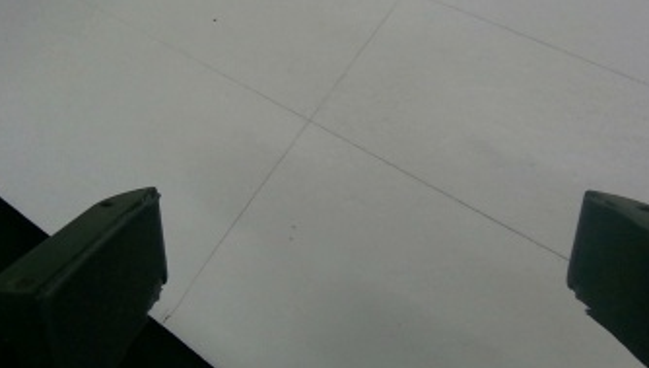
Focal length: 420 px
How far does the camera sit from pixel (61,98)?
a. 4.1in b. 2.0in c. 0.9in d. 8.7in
d
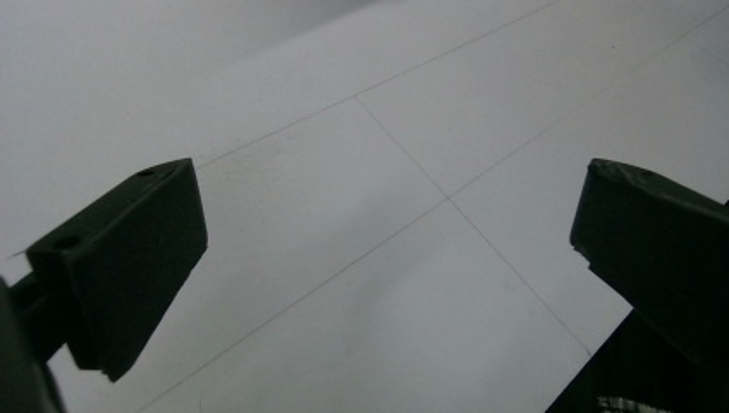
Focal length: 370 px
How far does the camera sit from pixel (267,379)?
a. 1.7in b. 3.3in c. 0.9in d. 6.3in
d
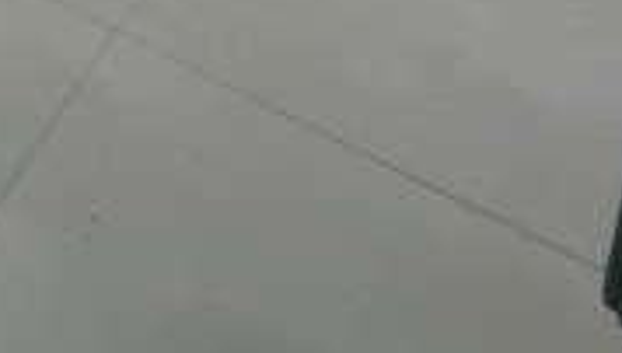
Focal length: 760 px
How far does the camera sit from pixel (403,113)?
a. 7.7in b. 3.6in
a
